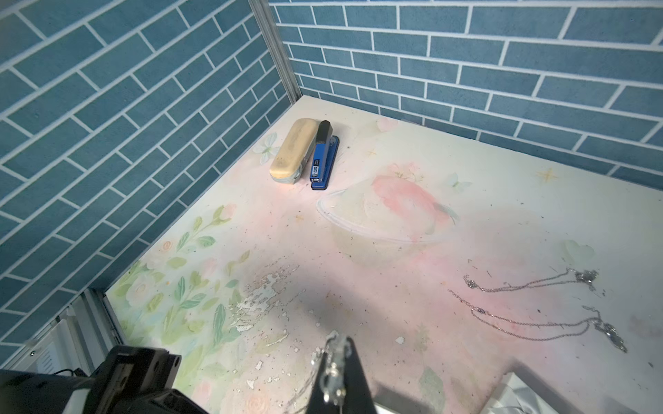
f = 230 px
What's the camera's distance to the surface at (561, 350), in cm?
29.8 centimeters
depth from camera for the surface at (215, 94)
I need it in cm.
59.5 centimeters
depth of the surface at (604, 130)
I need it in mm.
366 millimeters
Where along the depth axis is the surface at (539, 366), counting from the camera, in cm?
29.5 centimeters
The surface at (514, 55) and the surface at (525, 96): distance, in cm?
7.1 centimeters
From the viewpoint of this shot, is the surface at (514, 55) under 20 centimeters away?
no
